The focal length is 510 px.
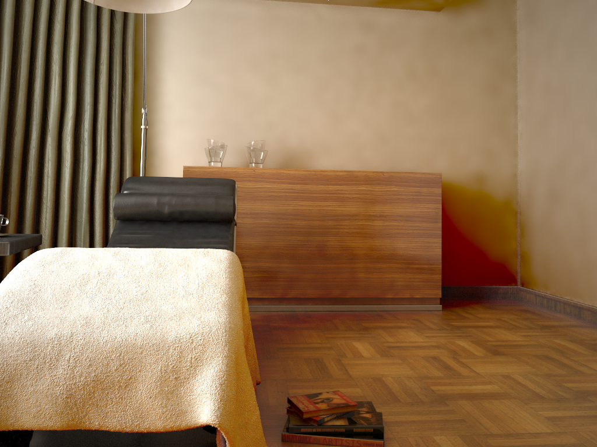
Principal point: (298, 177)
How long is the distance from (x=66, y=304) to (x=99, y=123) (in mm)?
2224

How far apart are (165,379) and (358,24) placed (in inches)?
128

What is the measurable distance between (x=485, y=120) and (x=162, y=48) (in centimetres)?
245

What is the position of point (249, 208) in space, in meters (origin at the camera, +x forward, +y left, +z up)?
(3.23, 0.31, -0.19)

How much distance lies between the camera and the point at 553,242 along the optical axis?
11.4 ft

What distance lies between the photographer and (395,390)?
1.84 meters

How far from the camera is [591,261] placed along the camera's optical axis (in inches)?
122

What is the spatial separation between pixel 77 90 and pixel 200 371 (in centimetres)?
257

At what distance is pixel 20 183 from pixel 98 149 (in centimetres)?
50

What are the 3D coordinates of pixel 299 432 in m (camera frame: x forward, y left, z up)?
(1.42, 0.00, -0.70)

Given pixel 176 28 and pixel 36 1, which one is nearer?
pixel 36 1

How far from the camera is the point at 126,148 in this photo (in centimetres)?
336

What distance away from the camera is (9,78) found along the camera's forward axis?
2813 mm

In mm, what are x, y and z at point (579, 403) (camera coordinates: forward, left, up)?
(1755, -959, -771)

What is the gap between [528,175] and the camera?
3.79 meters

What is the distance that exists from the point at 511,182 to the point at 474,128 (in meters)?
0.50

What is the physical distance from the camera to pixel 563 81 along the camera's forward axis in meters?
3.41

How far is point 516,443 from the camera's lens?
4.72 feet

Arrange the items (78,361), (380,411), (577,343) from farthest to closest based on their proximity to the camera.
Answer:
(577,343) → (380,411) → (78,361)

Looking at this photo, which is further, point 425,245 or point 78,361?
point 425,245

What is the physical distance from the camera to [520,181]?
3.89 m

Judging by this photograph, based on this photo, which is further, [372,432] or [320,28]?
[320,28]

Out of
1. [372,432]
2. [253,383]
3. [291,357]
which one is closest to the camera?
[372,432]
